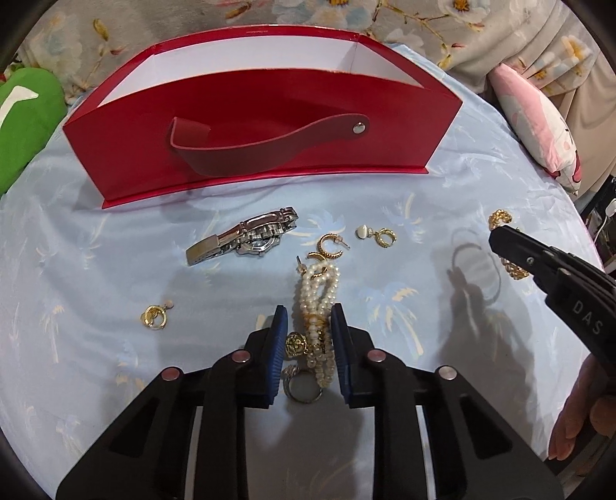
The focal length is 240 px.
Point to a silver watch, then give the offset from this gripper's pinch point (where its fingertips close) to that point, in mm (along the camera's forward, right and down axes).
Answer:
(250, 235), offset (17, -37, -44)

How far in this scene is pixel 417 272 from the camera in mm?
159

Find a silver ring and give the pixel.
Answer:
[302,389]

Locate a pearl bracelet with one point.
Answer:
(318, 292)

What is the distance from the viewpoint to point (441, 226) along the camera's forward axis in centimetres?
18.5

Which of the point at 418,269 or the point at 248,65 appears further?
the point at 248,65

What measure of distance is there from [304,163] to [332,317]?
0.428 ft

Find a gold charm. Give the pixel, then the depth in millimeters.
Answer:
(294, 342), 122 millimeters

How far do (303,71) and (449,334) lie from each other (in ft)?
0.649

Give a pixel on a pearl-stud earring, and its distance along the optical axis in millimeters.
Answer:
[379, 235], 169 millimeters

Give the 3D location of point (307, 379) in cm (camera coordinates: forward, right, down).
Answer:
(11.7, 0.0, 7.1)

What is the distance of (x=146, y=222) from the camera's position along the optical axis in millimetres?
151

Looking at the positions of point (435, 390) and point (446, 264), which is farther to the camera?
point (446, 264)

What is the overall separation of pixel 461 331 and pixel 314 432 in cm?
12.1

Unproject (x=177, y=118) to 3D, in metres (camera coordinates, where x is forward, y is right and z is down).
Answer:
(0.111, -0.078, -0.079)

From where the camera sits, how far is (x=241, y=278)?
0.142 meters

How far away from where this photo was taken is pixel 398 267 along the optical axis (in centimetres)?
15.9

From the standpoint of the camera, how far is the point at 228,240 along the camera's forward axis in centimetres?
14.5

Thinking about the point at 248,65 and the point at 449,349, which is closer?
the point at 449,349

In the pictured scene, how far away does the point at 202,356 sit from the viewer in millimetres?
115

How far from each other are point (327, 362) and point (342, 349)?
3.6cm

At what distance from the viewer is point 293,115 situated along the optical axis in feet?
0.470

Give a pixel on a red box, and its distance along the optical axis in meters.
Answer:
[269,154], 0.132 meters
